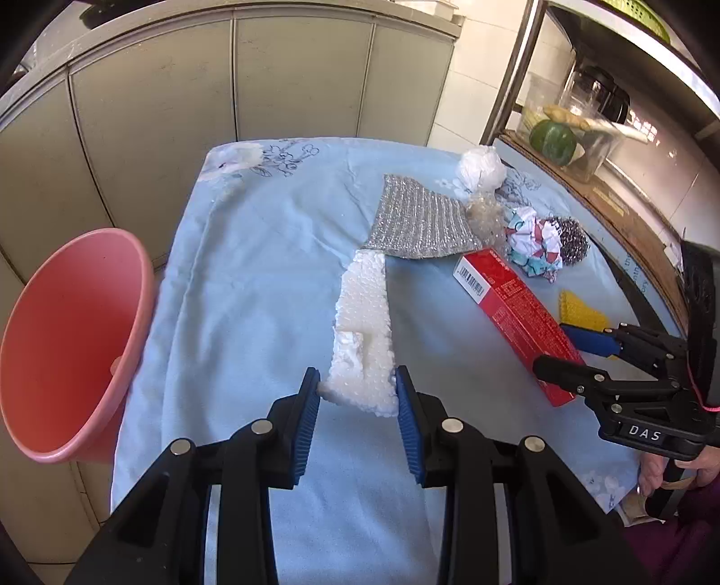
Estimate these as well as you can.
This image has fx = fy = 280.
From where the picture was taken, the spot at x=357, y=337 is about 12.3 cm away.
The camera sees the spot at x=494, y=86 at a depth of 64.0 cm.
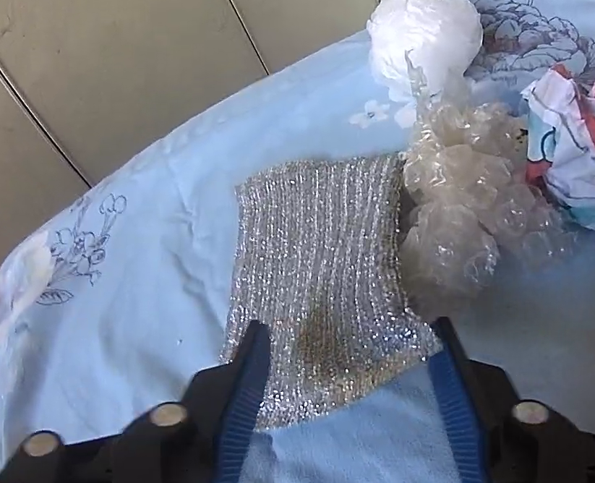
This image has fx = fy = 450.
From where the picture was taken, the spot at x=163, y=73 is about 69.2 cm away.
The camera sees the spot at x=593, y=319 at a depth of 11.8 cm.
